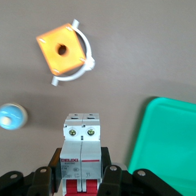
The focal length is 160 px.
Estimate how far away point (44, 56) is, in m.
0.372
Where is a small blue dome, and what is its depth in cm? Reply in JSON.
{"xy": [10, 116], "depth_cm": 35.8}
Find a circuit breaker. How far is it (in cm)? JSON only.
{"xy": [81, 152], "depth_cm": 14.1}
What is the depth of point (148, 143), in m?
0.421
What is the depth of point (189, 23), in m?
0.365
